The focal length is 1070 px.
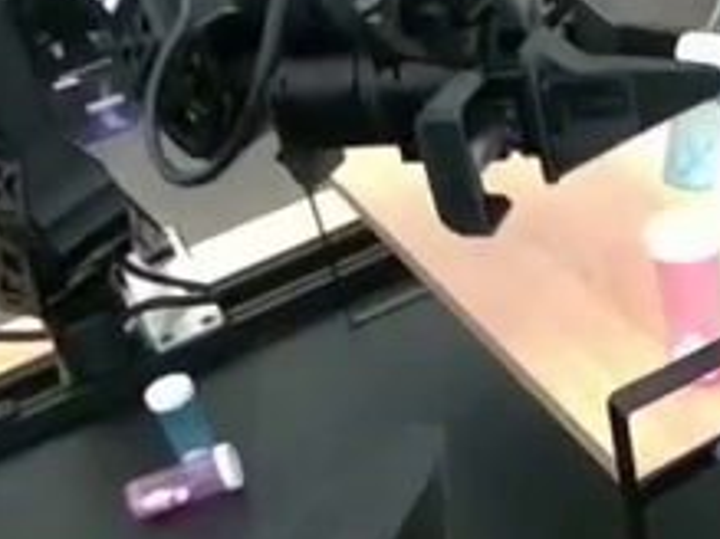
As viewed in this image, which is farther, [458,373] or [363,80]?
[458,373]

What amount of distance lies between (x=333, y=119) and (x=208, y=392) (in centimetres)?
30.1

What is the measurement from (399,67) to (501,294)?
4.23 inches

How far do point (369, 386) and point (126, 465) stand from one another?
0.16 meters

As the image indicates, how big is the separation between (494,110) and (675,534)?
237mm

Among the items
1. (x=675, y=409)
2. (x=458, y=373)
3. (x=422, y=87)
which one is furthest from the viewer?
(x=458, y=373)

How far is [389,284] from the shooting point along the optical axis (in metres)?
0.78

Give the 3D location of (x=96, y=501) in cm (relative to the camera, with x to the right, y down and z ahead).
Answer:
(-15.4, 13.9, 66.4)

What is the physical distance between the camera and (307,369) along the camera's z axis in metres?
0.72

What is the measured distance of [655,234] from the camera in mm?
359

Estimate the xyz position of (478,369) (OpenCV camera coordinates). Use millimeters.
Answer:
(77, 63, 667)

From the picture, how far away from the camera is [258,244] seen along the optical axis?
876 mm

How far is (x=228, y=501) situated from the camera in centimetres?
63.1

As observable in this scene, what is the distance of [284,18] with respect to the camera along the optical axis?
0.47 meters

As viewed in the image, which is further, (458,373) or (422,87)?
(458,373)

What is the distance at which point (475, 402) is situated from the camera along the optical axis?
642mm

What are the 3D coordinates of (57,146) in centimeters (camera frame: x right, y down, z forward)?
(-18.2, -7.6, 68.9)

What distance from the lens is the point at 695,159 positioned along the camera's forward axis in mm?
447

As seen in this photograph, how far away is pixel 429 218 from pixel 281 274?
28.9cm

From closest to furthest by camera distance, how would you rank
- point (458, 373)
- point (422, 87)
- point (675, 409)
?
point (675, 409)
point (422, 87)
point (458, 373)

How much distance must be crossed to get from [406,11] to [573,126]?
3.39 inches

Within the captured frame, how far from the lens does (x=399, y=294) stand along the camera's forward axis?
0.77 m
